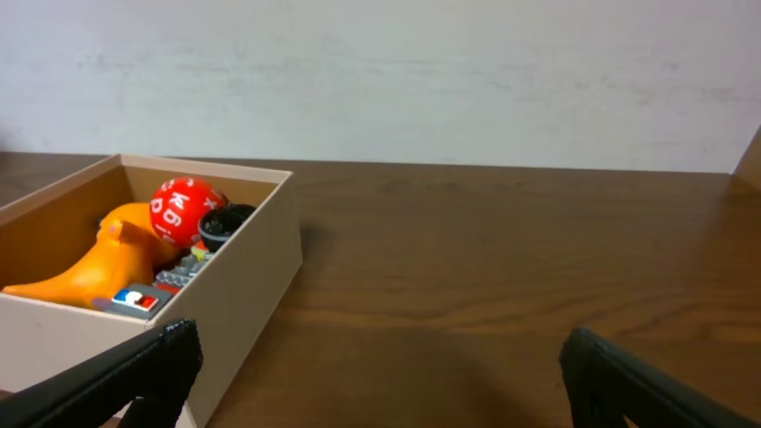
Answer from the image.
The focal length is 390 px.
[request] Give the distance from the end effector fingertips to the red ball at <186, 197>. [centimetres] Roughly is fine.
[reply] 28 cm
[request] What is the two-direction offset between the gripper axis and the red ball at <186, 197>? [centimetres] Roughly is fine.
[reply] Left: 16 cm and down: 5 cm
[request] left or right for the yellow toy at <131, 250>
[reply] Left
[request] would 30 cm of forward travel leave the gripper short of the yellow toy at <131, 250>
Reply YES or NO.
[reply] NO
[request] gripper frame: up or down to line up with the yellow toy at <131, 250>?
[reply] Down
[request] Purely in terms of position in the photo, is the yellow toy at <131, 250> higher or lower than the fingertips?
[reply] Higher
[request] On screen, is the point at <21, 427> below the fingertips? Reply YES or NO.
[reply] YES
